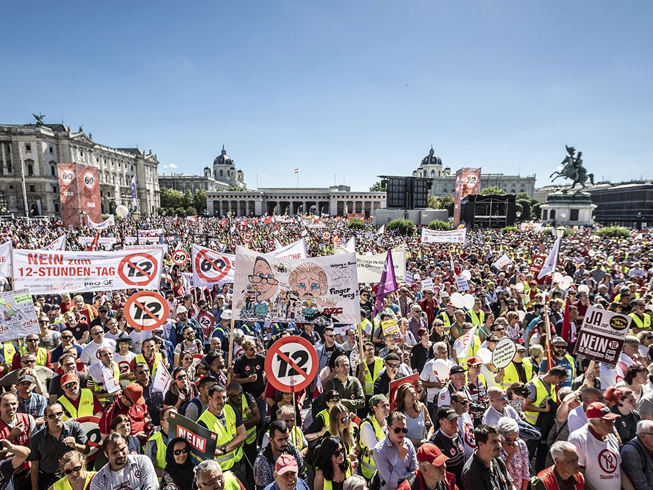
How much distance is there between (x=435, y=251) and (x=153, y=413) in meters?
21.5

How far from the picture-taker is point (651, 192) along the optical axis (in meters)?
74.3

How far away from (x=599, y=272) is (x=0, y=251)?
684 inches

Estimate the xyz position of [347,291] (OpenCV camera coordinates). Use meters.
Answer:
(0.31, 0.72, 6.40)

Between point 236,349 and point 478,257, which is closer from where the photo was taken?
point 236,349

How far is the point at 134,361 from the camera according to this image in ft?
19.9

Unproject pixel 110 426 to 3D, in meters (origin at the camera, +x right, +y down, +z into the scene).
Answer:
(-2.28, 1.92, 4.33)

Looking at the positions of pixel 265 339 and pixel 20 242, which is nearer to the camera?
pixel 265 339

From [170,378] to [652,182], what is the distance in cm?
9875

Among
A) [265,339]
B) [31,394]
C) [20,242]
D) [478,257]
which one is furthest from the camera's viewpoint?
[20,242]

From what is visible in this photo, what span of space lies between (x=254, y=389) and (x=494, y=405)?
3.06 m

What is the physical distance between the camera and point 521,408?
488 cm

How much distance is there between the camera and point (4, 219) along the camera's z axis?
5563cm

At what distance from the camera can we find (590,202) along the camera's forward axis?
188ft

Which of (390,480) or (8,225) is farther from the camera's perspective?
(8,225)

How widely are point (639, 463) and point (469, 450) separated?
1.36m

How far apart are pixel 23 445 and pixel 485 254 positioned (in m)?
21.8

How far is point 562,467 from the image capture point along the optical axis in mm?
3377

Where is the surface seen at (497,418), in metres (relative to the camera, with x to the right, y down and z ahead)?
(1.78, 1.81, 4.43)

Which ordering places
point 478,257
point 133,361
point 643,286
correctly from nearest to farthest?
point 133,361 → point 643,286 → point 478,257

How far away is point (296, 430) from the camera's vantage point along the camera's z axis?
4.29 meters

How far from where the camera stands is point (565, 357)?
6324 millimetres

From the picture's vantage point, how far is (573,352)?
7.40m
